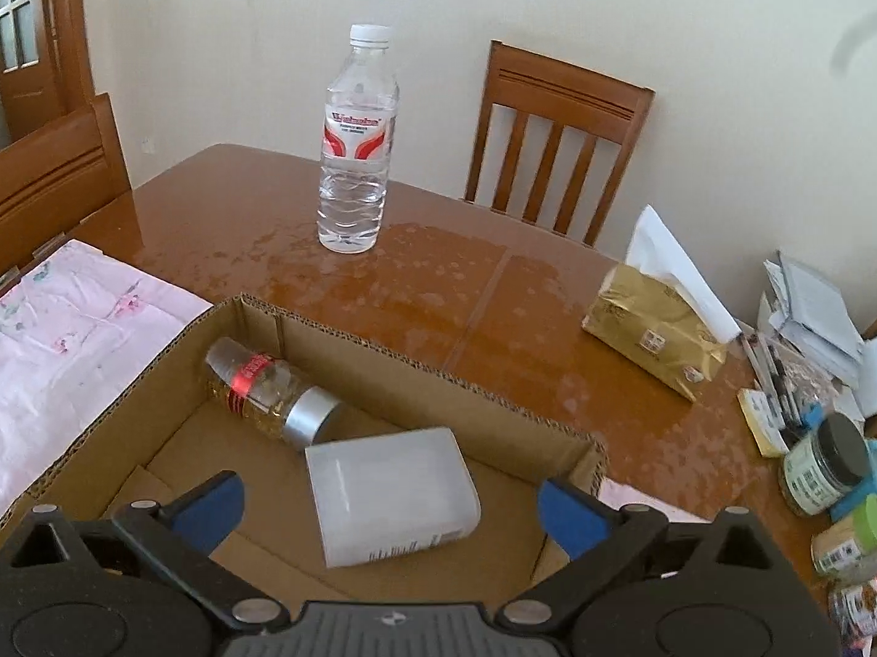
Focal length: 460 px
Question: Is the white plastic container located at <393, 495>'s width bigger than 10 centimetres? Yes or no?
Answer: No.

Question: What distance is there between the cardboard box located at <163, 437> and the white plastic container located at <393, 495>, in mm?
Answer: The estimated distance from the white plastic container located at <393, 495> to the cardboard box located at <163, 437> is 158 millimetres.

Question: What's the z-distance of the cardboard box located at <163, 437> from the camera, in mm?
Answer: The cardboard box located at <163, 437> lies at roughly 272 millimetres from the camera.

